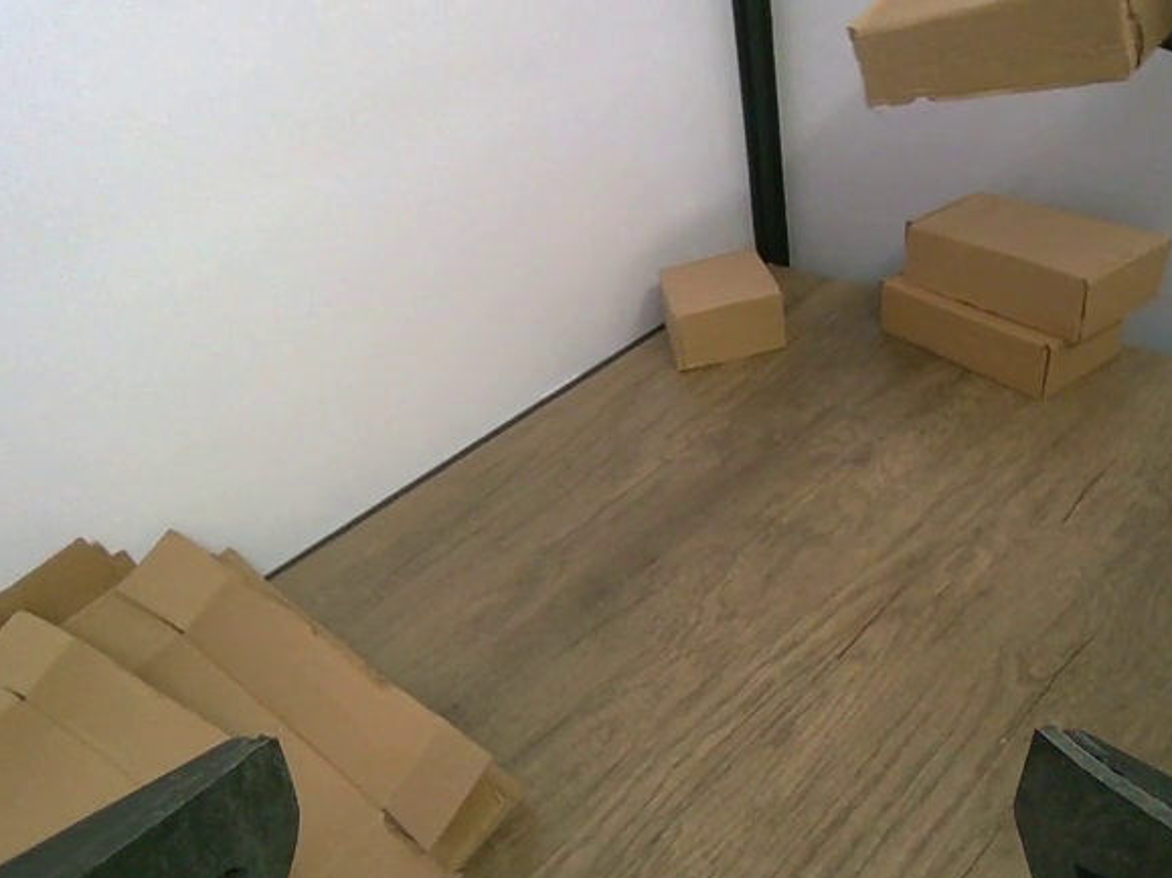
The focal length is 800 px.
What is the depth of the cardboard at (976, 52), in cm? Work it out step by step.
Actual size ≈ 17.6 cm
Endpoints: (857, 52), (1150, 52)
Size in pixels = 1150 − 857 = 293 px
Depth = focal length × actual size / size in pixels = 800 × 17.6 / 293 = 48.1 cm
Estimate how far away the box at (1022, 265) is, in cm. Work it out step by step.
Actual size ≈ 19.8 cm
Endpoints: (907, 239), (1153, 296)
Size in pixels = √((1153 − 907)² + (296 − 239)²) = 253 px
Depth = focal length × actual size / size in pixels = 800 × 19.8 / 253 = 62.6 cm
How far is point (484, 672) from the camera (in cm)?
52.3
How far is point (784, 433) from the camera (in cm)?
66.6
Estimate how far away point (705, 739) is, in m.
0.454
